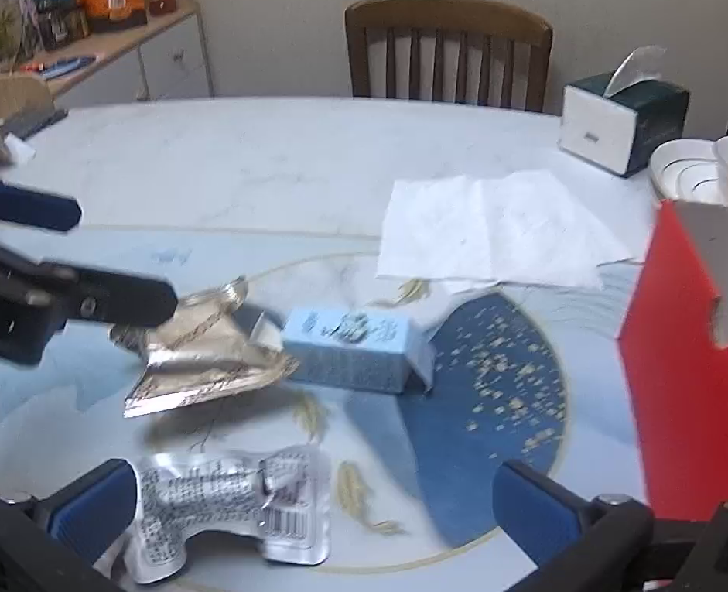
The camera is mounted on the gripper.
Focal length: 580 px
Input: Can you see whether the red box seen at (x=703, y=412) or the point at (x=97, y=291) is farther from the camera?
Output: The red box seen at (x=703, y=412) is deeper.
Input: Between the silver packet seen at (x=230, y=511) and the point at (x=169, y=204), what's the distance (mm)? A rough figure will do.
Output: Roughly 344 millimetres in a straight line.
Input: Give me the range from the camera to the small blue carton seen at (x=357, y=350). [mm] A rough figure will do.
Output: 317 millimetres from the camera.
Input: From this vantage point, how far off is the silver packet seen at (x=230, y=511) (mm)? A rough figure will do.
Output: 252 millimetres or so.
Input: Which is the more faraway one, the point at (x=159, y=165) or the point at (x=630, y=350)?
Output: The farther one is the point at (x=159, y=165).
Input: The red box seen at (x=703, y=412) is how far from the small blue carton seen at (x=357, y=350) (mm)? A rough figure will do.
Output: Close to 184 millimetres.
